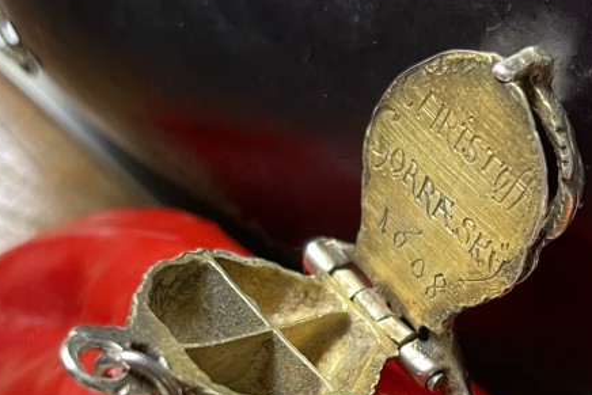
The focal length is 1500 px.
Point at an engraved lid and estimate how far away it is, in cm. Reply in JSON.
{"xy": [451, 189], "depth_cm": 11.4}
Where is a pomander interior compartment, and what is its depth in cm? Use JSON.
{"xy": [258, 333], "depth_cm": 11.2}
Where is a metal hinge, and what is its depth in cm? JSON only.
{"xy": [379, 312], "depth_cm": 11.9}
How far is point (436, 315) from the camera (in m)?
0.118
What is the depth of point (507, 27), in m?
0.112
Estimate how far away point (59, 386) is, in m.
0.124
